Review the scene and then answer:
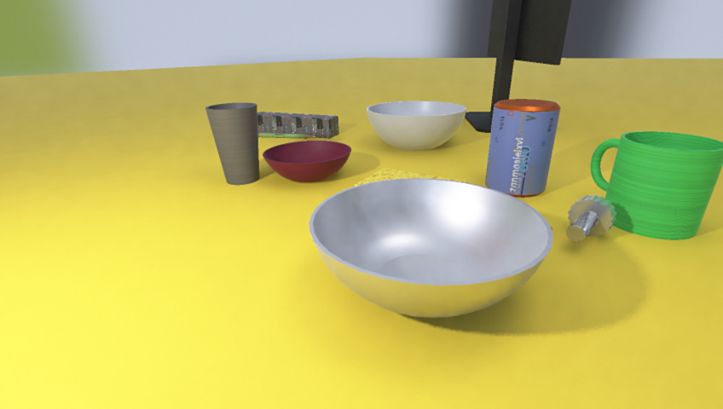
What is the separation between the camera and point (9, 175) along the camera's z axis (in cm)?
58.8

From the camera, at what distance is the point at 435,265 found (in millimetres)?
311

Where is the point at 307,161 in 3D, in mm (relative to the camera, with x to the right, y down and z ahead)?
(-86, -68, 582)

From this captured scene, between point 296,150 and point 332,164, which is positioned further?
point 296,150

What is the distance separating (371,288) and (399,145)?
1.527ft

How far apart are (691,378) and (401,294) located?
0.170m

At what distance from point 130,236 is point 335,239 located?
0.234m

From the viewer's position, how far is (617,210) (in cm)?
37.2

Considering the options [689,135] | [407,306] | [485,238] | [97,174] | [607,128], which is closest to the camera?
[407,306]

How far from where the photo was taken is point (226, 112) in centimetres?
47.0

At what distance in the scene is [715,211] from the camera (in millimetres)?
404

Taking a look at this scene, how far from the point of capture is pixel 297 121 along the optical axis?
30.96 inches

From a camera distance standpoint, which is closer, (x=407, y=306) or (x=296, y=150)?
(x=407, y=306)

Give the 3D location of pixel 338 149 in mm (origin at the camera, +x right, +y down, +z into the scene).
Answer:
(-35, -86, 571)

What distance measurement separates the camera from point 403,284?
7.89 inches

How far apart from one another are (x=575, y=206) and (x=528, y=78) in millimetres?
1845

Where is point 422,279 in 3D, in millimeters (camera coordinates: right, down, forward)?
(49, 60, 294)

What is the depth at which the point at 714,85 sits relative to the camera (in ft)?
4.834

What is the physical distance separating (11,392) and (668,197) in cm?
51.1

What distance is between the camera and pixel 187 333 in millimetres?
249

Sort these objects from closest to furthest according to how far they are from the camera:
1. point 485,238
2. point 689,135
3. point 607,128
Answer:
point 485,238
point 689,135
point 607,128

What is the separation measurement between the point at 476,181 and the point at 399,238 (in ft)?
0.714
